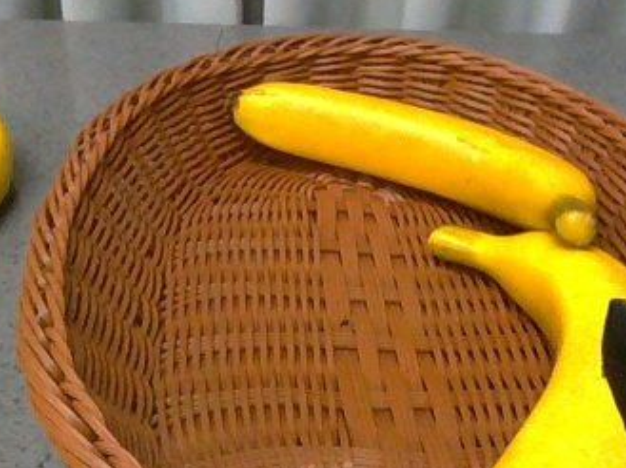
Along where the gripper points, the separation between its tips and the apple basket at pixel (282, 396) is 12.1 centimetres.
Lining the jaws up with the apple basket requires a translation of 1.7 centimetres to the right and 14.8 centimetres down.
